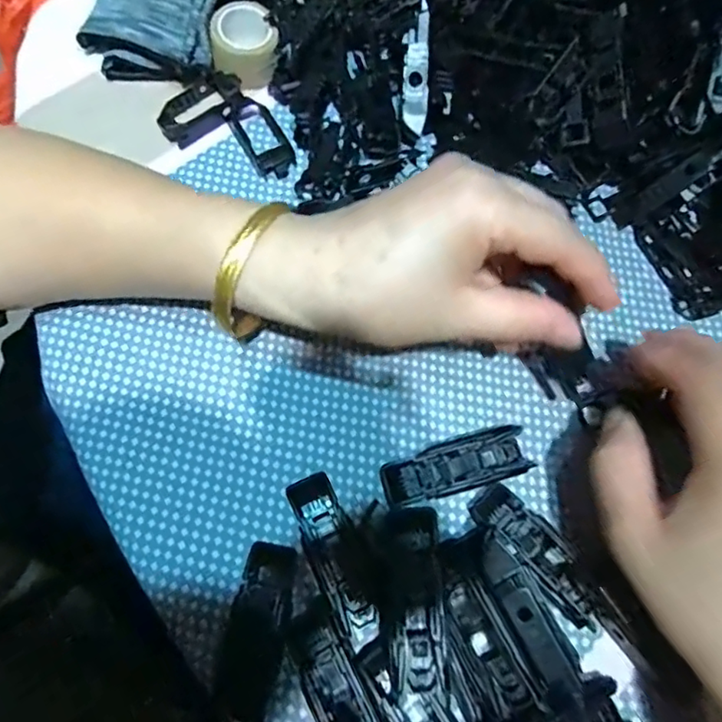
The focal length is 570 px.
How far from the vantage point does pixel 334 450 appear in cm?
25.9

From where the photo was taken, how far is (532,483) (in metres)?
0.26

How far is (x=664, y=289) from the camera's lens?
29.0cm

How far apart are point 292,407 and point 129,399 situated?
0.249ft

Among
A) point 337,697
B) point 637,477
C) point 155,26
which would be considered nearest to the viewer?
point 637,477

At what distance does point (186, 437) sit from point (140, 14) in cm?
23.7

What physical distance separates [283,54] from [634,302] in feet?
0.75

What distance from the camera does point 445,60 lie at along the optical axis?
29.3 centimetres

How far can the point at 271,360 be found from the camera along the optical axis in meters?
0.27

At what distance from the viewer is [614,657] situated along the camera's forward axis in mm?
233

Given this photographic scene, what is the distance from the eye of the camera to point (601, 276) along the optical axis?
204 millimetres

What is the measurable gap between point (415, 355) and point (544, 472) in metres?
0.08

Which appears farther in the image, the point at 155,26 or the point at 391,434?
the point at 155,26

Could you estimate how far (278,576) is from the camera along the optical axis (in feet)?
0.79

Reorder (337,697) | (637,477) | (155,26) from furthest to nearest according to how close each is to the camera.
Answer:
(155,26)
(337,697)
(637,477)

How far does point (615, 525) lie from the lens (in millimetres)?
197

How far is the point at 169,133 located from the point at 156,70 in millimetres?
44

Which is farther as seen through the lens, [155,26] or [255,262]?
[155,26]

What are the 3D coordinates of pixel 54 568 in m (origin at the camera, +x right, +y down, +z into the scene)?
(-0.146, 0.099, 0.275)

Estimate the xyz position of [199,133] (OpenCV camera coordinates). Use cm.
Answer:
(-8.9, -12.6, 31.4)

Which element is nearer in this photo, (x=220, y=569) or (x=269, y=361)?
(x=220, y=569)

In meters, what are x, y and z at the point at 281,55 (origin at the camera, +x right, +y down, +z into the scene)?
(-0.043, -0.165, 0.305)

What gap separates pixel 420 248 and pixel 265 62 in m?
0.20
